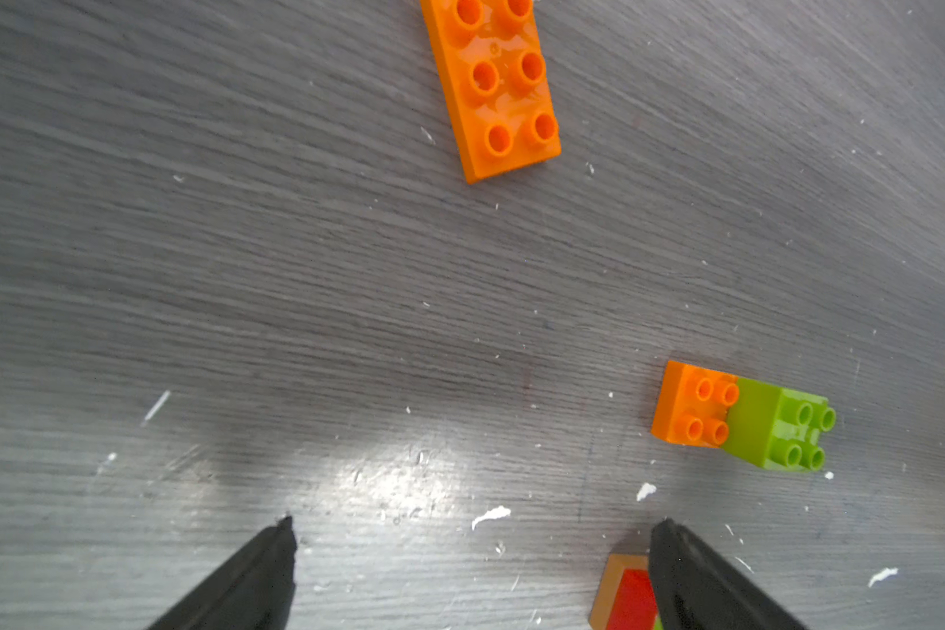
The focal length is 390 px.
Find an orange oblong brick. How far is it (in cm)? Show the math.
Location: (699, 393)
Endpoints: (686, 444), (705, 369)
Size in the image = sqrt((705 - 686)^2 + (444 - 369)^2) = 77 px
True size ≈ 3.0 cm
Distance from the camera = focal length * true size / size in the image = 390 * 3.0 / 77 = 15.2 cm
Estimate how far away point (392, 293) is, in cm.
12.2
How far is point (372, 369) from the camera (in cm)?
12.3
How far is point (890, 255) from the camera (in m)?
0.216
